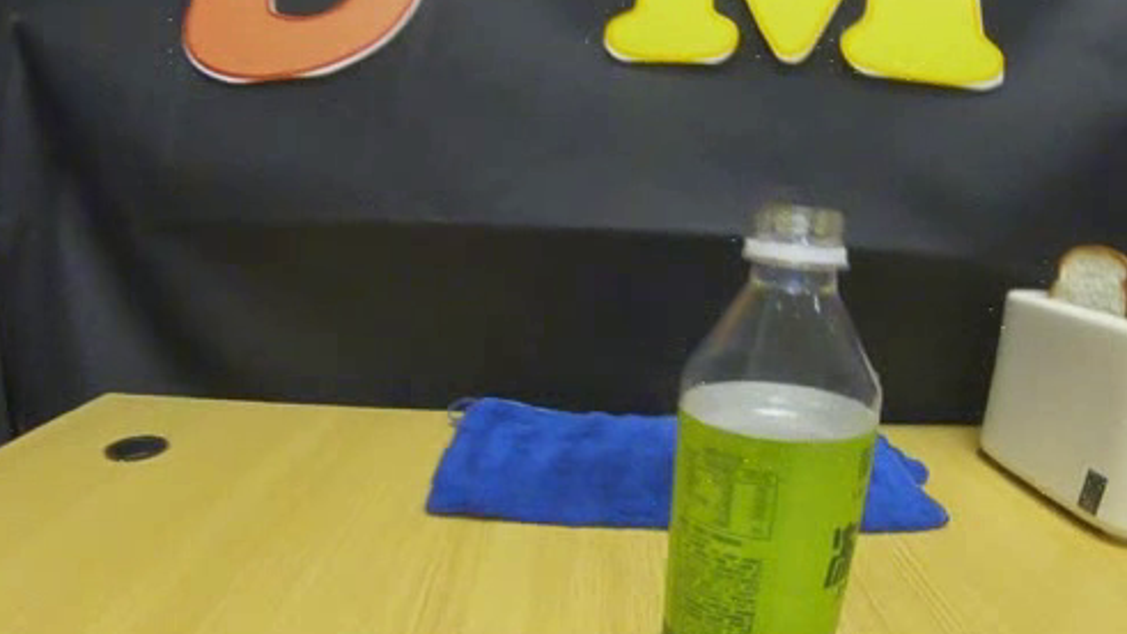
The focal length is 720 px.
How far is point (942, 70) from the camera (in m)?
0.503
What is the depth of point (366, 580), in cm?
32.7
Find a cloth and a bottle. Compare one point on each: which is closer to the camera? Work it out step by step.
Cloth: pixel (540, 465), depth ≈ 47.4 cm
Bottle: pixel (774, 384), depth ≈ 18.6 cm
Depths: 18.6 < 47.4
Closer: bottle
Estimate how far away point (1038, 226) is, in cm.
54.3
